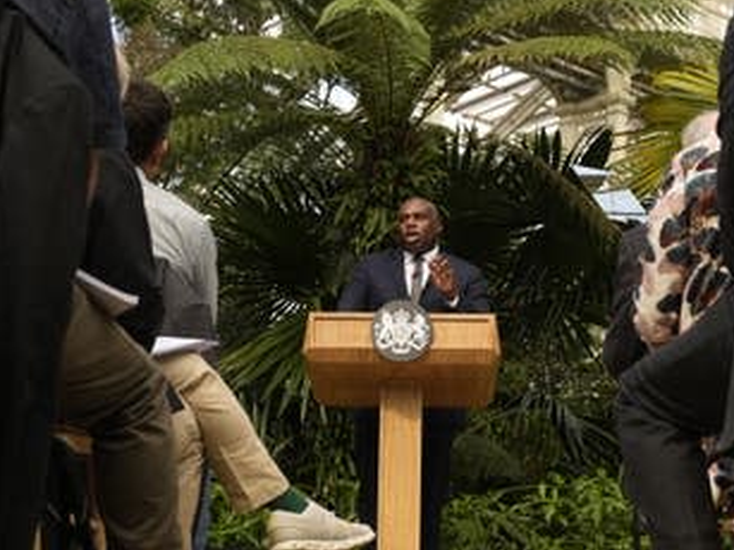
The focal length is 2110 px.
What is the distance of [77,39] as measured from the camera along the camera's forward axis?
351 centimetres

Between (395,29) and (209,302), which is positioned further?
(395,29)

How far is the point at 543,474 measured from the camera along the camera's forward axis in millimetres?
11624

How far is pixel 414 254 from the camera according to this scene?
9.24m

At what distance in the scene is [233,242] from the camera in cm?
1238

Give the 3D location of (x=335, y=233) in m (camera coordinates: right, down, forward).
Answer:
(-0.18, -0.24, 12.38)

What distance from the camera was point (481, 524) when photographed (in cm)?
1062

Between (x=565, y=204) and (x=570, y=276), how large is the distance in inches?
16.7

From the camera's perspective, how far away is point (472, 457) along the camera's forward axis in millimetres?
11391

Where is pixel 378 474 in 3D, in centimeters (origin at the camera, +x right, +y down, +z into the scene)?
(5, 81, 852)

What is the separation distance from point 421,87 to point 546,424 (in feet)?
7.52

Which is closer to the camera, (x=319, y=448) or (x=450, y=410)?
(x=450, y=410)

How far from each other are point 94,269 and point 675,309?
4.44 feet

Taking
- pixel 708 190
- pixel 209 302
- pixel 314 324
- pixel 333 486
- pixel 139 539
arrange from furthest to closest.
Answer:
pixel 333 486 > pixel 314 324 > pixel 209 302 > pixel 708 190 > pixel 139 539

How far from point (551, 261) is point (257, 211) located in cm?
175

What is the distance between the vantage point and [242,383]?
455 inches

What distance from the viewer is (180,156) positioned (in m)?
13.1

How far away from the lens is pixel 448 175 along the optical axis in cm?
1254

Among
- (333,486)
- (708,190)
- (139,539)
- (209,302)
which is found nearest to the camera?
(139,539)

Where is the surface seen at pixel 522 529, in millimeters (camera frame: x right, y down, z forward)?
(786, 1289, 10644)

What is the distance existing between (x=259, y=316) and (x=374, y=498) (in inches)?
149

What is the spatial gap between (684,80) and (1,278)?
6840mm
